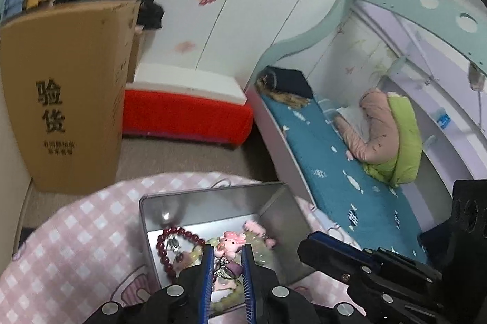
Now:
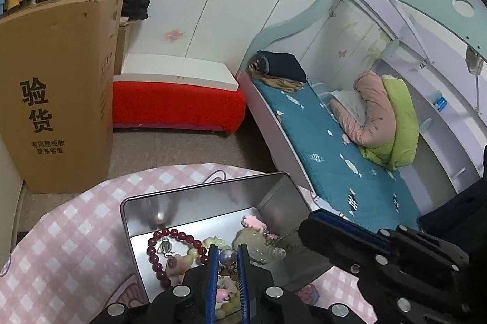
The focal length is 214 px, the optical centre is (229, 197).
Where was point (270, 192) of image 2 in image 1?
[269, 201]
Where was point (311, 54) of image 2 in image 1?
[319, 71]
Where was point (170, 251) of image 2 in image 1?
[177, 247]
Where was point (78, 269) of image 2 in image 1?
[91, 258]
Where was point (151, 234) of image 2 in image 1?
[160, 231]
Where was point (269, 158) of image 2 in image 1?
[273, 171]
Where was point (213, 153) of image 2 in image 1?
[219, 164]
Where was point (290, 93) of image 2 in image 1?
[296, 108]
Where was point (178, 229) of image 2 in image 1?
[185, 228]
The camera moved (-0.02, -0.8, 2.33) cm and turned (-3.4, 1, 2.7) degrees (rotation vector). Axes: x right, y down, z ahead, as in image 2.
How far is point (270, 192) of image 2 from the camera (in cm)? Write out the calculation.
In image 1: (269, 201)
Lens distortion: small
Corrected for the turn = (269, 201) rotated by (3.4, -1, -2.7) degrees = (265, 187)
Shift in x = 265 - 270 = -5 px, too small to triangulate
Estimated depth ≈ 21.1 cm
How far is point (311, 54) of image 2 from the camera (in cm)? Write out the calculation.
In image 1: (319, 71)
Lens distortion: too large to triangulate
Estimated depth ≈ 125.1 cm
